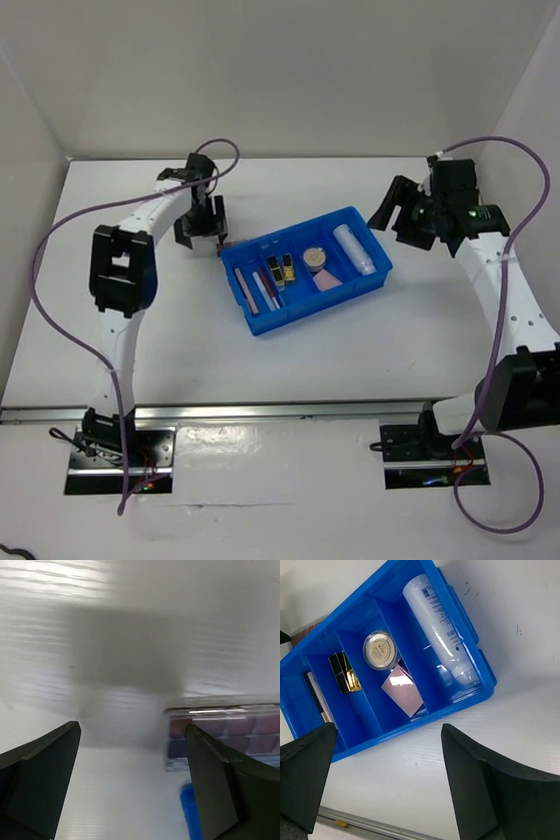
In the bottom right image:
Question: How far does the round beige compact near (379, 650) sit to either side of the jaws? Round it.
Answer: 2 cm to the left

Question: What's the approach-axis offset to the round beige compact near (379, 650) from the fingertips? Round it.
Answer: 21 cm

